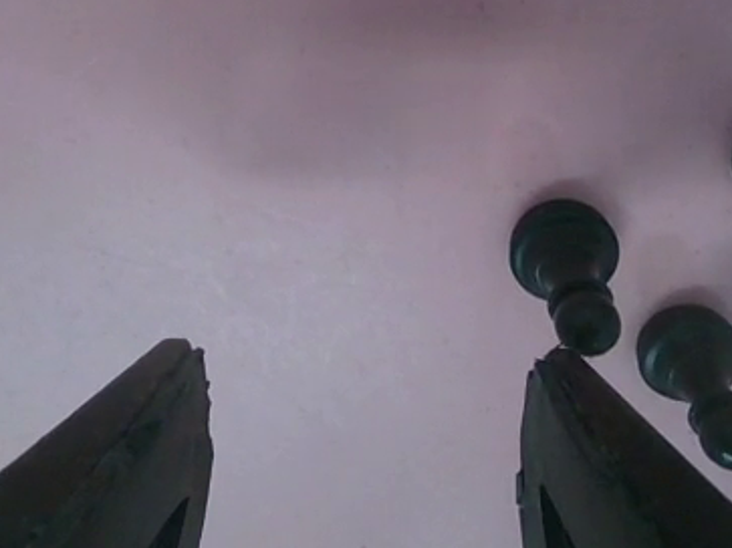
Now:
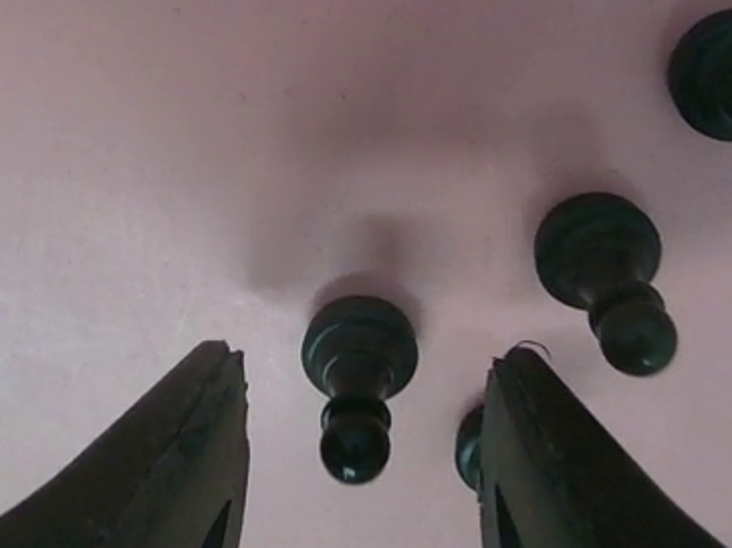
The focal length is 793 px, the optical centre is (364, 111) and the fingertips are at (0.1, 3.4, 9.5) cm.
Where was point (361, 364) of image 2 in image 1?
[574, 256]
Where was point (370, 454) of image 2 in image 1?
[603, 327]
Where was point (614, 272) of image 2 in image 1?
out of view
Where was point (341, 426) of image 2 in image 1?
[575, 304]
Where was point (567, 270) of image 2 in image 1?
out of view
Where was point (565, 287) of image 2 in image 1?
out of view
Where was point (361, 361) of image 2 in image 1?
[574, 254]
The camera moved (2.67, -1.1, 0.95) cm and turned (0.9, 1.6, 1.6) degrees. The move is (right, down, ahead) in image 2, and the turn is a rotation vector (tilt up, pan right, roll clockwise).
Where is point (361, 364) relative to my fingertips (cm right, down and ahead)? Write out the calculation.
Same point in image 1: (574, 256)
Lens distortion: small
With the camera's turn undone = (574, 256) rotated by (-0.9, -1.6, -1.6) degrees = (555, 262)
Disparity in x = 555 - 361 = 194 px
Pixels from centre = 555 - 364 = 191 px
Depth = (focal length × move right - pixels from centre × move ahead) / disparity = (793 × 2.67 - 191 × 0.95) / 194 = (2117.31 - 181.45) / 194 = 1935.86 / 194 = 10.0 cm
Right of the camera = (x - centre x) × depth / focal length = (361 - 364) × 10.0 / 793 = 0.0 cm
Down from the camera = (y - centre y) × depth / focal length = (364 - 111) × 10.0 / 793 = 3.2 cm
From the fingertips = (right, down, depth) - fingertips = (0.0, 3.2, 10.0) - (0.1, 3.4, 9.5) = (-0.1, -0.2, 0.5) cm
Would the fingertips close on that exact spot? yes
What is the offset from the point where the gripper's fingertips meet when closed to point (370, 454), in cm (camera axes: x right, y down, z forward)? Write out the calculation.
Same point in image 1: (603, 327)
Lens distortion: small
With the camera's turn undone = (603, 327) rotated by (-0.9, -1.6, -1.6) degrees = (586, 332)
Disparity in x = 586 - 370 = 216 px
Pixels from centre = 586 - 364 = 222 px
Depth = (focal length × move right - pixels from centre × move ahead) / disparity = (793 × 2.67 - 222 × 0.95) / 216 = (2117.31 - 210.9) / 216 = 1906.41 / 216 = 8.8 cm
Right of the camera = (x - centre x) × depth / focal length = (370 - 364) × 8.8 / 793 = 0.1 cm
Down from the camera = (y - centre y) × depth / focal length = (454 - 111) × 8.8 / 793 = 3.8 cm
From the fingertips = (right, down, depth) - fingertips = (0.1, 3.8, 8.8) - (0.1, 3.4, 9.5) = (0.0, 0.4, -0.7) cm
Would the fingertips close on that exact spot? yes
